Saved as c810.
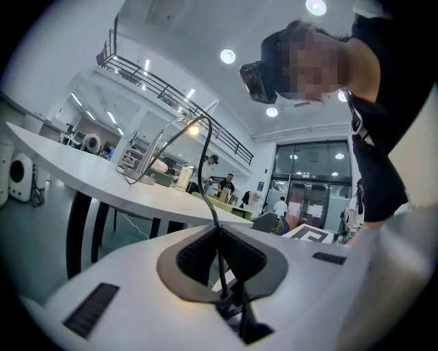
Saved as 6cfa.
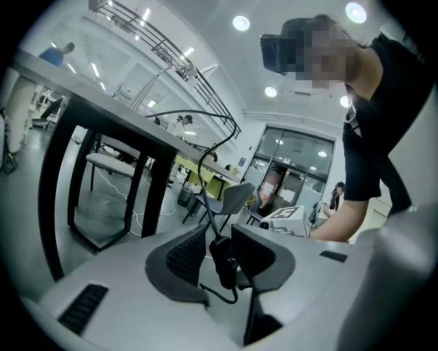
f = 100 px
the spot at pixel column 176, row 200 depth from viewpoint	1.7 metres
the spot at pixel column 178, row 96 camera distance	2.5 metres
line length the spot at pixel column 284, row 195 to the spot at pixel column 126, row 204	4.8 metres
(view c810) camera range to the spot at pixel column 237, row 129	5.0 metres
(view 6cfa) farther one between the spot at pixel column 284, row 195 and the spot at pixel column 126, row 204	the spot at pixel column 284, row 195
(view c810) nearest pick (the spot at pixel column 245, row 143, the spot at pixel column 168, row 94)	the spot at pixel column 168, row 94
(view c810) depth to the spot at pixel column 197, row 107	3.4 metres
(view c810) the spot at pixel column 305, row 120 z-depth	3.6 metres
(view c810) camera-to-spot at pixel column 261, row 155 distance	5.4 metres
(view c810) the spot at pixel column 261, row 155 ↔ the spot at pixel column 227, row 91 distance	3.7 metres
